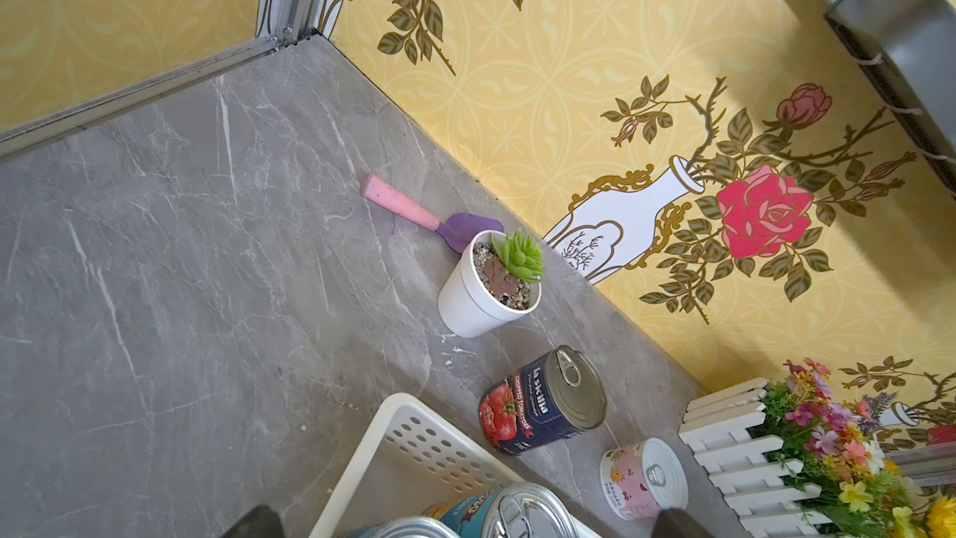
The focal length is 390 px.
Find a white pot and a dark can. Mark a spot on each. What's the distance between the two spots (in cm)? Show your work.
White pot: at (471, 310), depth: about 39.7 cm
Dark can: at (545, 404), depth: about 33.5 cm
Offset across the image: about 9.7 cm
Depth offset = 39.7 - 33.5 = 6.2 cm
Distance = sqrt(offset across the image^2 + depth offset^2) = sqrt(9.7^2 + 6.2^2) = 11.5 cm
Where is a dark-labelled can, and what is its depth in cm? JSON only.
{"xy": [514, 524], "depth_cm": 25.3}
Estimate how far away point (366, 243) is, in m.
0.429
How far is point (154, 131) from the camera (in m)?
0.352
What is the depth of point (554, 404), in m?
0.329
